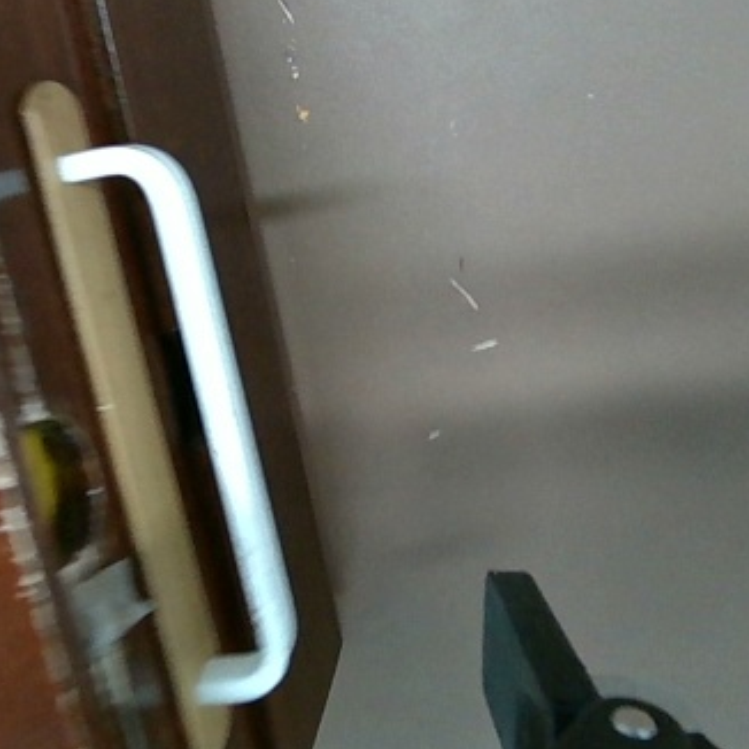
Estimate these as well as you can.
The approach depth from the fingertips to the handle is about 80 millimeters.
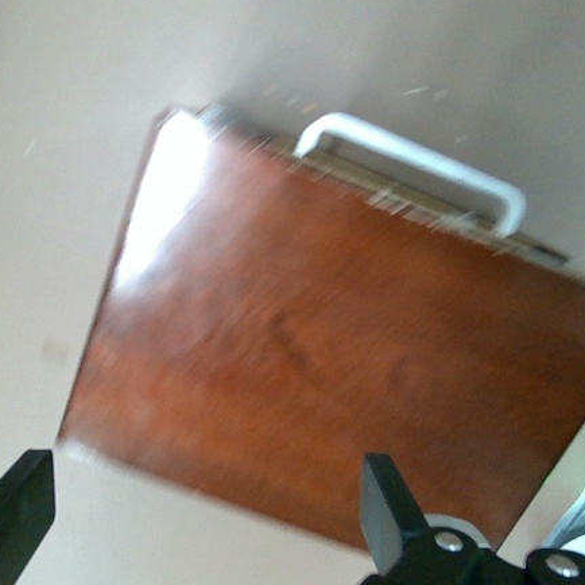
The approach depth from the fingertips to the handle is about 362 millimeters.
